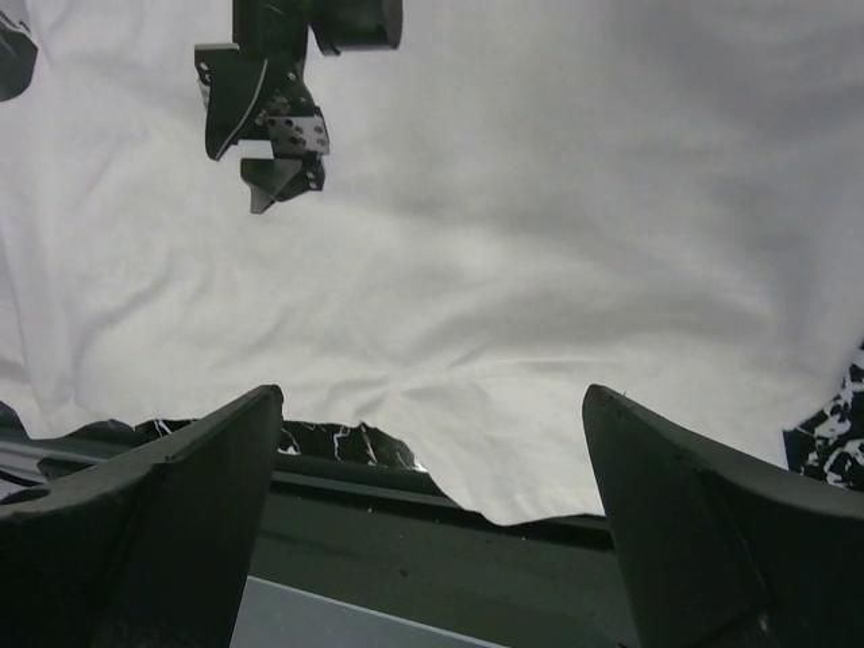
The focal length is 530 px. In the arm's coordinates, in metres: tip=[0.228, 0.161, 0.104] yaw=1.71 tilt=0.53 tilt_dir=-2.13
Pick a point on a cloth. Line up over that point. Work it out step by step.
Cloth: at (608, 192)
Where the gripper would land: (524, 271)
Gap right in the picture ≈ 0.028 m
Gap up in the picture ≈ 0.036 m
Picture right, in the arm's axes = (cos(yaw), sin(yaw)) = (cos(1.71), sin(1.71)) = (-0.139, 0.990)
Picture up, in the arm's axes = (-sin(yaw), cos(yaw)) = (-0.990, -0.139)
Move = gap right * picture right + gap up * picture up = 0.028 * (-0.139, 0.990) + 0.036 * (-0.990, -0.139) = (-0.040, 0.023) m
Target = tip + move = (0.228, 0.161) + (-0.040, 0.023) = (0.188, 0.184) m
Length of the move = sqrt((-0.040)^2 + 0.023^2) = 0.046 m
Lined up before the move (within 0.02 m)? 0.046 >= 0.02, so no
